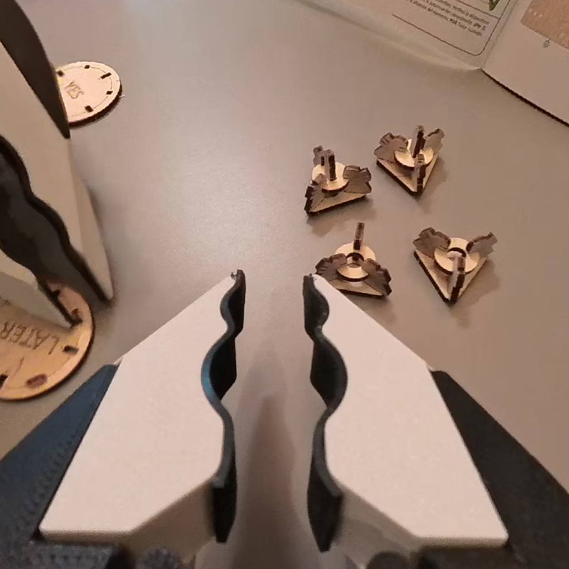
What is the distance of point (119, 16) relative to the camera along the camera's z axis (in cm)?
31.1

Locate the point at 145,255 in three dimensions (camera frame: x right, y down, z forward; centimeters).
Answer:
(-6.4, -1.2, 20.7)

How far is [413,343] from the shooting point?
0.583 ft

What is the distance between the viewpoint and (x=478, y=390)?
166mm

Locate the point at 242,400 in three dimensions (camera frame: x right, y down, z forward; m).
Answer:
(-0.016, 0.045, 0.168)

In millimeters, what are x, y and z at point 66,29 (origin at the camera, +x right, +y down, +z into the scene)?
(-142, -163, 306)

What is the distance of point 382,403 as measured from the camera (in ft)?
0.28

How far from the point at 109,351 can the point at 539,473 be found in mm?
158

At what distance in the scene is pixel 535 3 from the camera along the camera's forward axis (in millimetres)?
230

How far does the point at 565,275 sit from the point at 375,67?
156mm

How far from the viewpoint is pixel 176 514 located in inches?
2.50

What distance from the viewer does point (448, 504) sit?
65mm

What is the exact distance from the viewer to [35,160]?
17.0 cm

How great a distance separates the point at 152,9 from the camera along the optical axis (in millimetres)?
312
